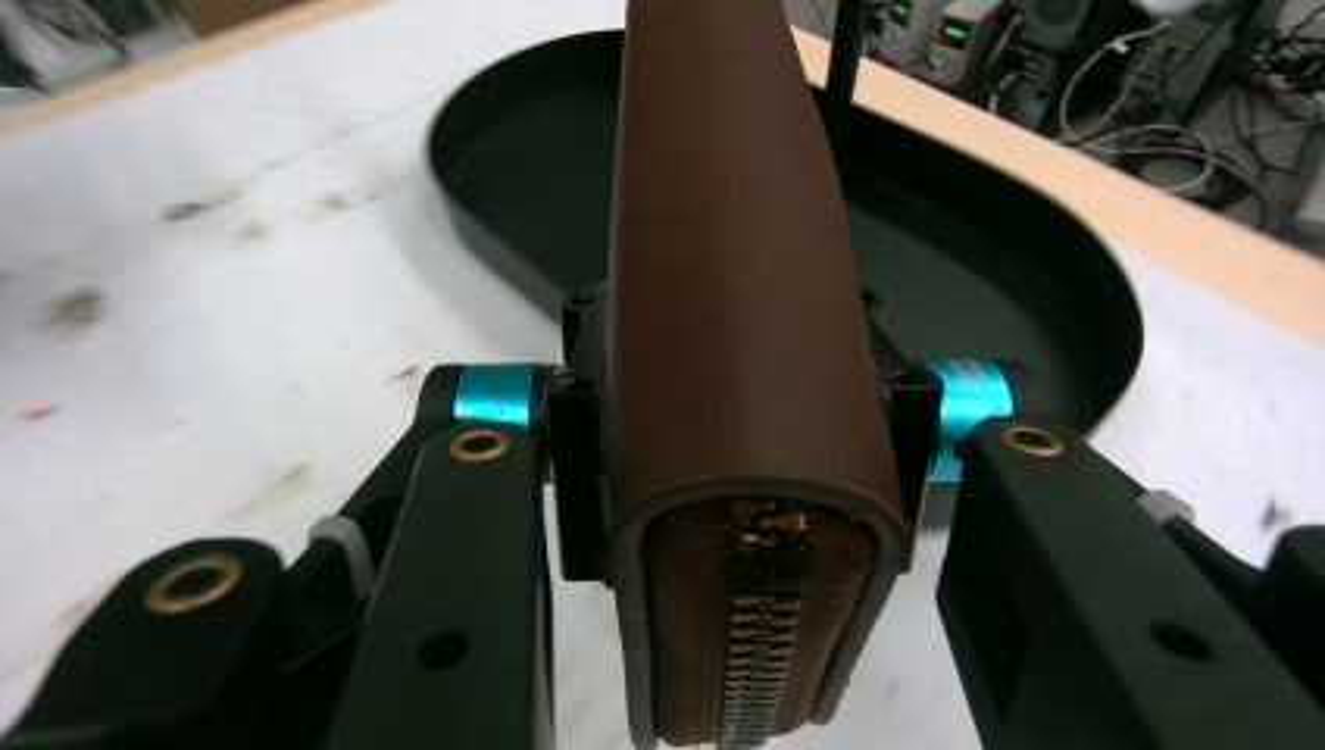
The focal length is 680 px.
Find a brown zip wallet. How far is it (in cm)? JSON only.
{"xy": [760, 532], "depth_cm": 7.0}
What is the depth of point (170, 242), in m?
0.307
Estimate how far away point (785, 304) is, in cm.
8.0
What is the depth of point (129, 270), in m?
0.297
